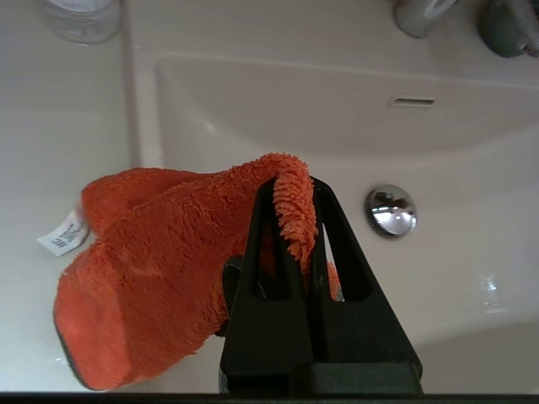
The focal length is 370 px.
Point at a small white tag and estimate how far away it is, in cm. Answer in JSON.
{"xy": [64, 239], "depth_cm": 27.7}
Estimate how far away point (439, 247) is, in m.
0.470
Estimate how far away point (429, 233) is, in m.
0.474
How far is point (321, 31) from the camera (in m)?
0.368
